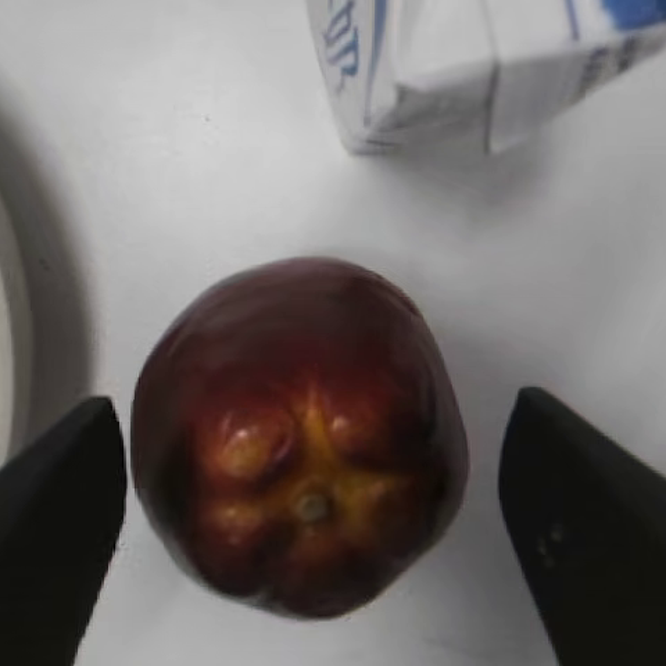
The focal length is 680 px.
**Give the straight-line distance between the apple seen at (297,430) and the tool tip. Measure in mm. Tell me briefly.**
Distance from the claw tips to the apple seen at (297,430) is estimated at 31 mm.

